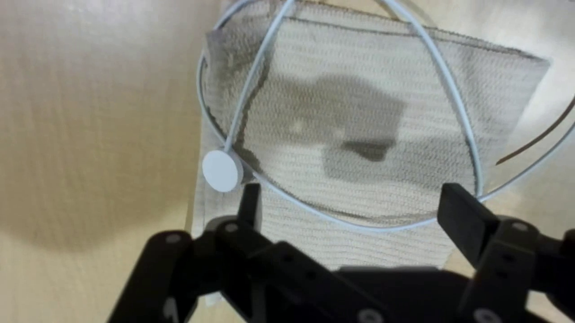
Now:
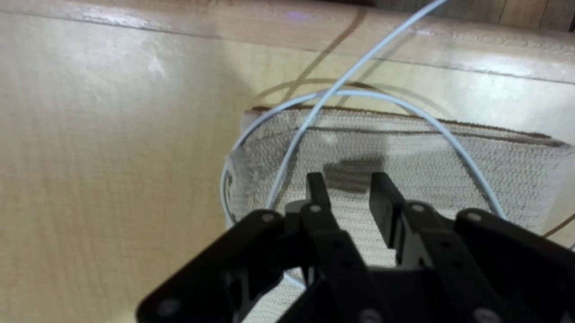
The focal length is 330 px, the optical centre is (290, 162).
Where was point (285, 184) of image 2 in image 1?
[261, 79]
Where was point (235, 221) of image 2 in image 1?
[210, 114]
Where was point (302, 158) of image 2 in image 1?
[280, 49]
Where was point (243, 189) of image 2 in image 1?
[219, 76]
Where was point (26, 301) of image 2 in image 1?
[5, 189]
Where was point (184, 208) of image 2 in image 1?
[162, 102]
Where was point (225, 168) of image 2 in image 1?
[203, 56]
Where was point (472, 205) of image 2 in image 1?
[441, 115]
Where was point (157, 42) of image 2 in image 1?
out of view
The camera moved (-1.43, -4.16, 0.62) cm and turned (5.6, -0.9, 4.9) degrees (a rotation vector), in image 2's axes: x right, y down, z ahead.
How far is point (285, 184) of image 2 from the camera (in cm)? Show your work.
Same point in image 1: (261, 79)
Lens distortion: small
Without the rotation = (261, 79) rotated by (-5.6, 0.9, -4.9) degrees = (261, 115)
Shift in y = 115 - 184 = -69 px
Pixels from centre = 115 - 162 = -47 px
Depth = (focal length * move down - pixels from centre * move ahead) / shift = (330 * (-4.16) - (-47) * 0.62) / (-69) = (-1372.8 - (-29.14)) / (-69) = -1343.66 / (-69) = 19.5 cm
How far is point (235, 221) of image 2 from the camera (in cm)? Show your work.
Same point in image 1: (210, 114)
Lens distortion: small
Without the rotation = (210, 114) rotated by (-5.6, 0.9, -4.9) degrees = (214, 153)
Shift in y = 153 - 221 = -68 px
Pixels from centre = 153 - 162 = -9 px
Depth = (focal length * move down - pixels from centre * move ahead) / shift = (330 * (-4.16) - (-9) * 0.62) / (-68) = (-1372.8 - (-5.58)) / (-68) = -1367.22 / (-68) = 20.1 cm
